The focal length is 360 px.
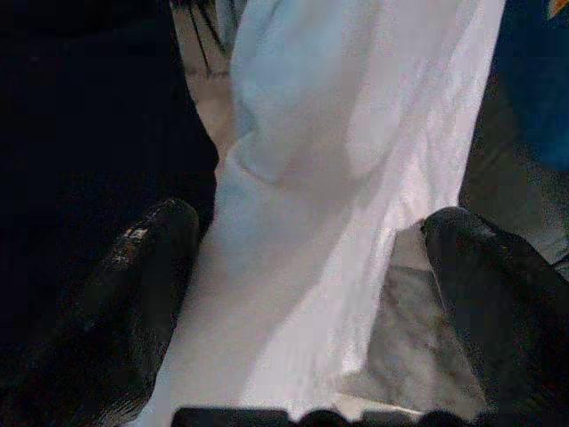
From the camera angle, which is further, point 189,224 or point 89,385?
point 189,224

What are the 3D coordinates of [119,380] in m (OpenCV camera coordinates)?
(-0.029, 0.029, 0.064)

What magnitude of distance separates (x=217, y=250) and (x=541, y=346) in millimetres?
74

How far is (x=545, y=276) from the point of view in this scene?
0.211 feet

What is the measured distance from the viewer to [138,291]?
65mm

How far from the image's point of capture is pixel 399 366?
0.739 meters

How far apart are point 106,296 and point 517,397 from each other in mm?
75

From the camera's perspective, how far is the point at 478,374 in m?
0.078

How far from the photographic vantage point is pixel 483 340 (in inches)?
2.92

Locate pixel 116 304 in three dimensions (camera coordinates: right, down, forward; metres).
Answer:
(-0.028, 0.015, 0.061)

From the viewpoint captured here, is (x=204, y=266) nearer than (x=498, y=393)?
No

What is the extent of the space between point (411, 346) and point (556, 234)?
416 mm

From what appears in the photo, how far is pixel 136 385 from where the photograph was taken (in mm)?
67

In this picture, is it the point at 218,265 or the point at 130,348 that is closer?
the point at 130,348

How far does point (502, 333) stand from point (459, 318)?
1.4cm

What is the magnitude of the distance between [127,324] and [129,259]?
0.012m

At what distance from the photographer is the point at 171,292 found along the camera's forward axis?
80mm

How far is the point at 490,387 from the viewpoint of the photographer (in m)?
0.073

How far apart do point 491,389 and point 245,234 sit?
0.065 meters

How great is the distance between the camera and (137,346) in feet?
0.221

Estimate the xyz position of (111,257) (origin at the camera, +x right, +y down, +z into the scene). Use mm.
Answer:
(-33, 8, 69)
